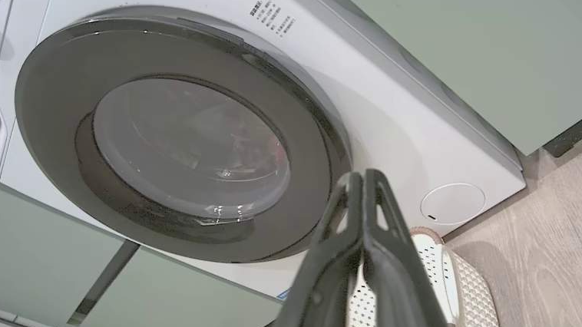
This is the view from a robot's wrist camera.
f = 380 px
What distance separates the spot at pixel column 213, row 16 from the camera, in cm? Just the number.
44.3
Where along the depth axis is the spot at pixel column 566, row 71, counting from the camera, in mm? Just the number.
428
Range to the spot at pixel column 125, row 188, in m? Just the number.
0.695
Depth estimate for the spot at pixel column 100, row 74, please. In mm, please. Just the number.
518
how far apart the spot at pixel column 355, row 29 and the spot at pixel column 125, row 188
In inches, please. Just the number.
18.8
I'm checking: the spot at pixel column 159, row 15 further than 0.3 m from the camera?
yes
